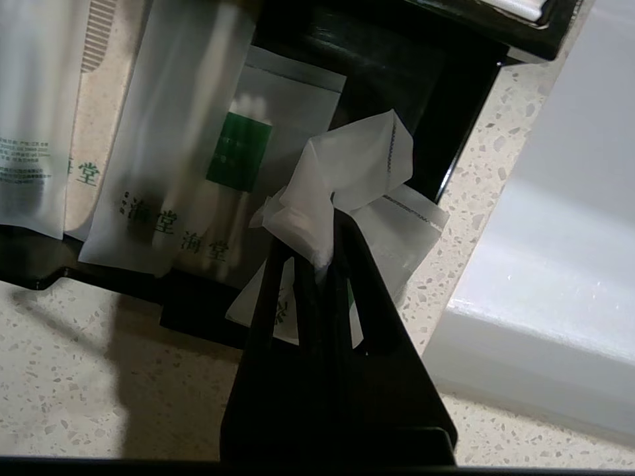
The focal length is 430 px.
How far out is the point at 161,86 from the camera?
0.524 ft

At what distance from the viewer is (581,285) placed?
38.9 cm

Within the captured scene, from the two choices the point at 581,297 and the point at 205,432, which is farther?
the point at 581,297

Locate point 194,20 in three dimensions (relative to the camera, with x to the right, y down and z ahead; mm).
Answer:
(-45, -79, 153)

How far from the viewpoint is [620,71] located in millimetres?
344

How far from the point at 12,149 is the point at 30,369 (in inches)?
4.73

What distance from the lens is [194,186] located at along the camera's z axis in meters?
0.170

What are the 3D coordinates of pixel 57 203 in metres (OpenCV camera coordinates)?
(-0.108, -0.014, 0.168)

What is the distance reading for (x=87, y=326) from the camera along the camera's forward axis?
205 mm

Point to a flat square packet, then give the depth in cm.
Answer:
(358, 166), 13.1 cm

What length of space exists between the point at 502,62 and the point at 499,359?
23.4 centimetres

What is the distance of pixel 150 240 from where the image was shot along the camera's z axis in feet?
0.553

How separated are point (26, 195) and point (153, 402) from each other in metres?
0.124

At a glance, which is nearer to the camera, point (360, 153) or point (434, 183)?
point (360, 153)

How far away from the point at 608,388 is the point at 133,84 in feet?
1.265

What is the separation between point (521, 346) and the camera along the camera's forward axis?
1.156 feet

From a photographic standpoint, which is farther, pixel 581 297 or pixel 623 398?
pixel 581 297

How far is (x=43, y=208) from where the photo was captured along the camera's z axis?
166 mm
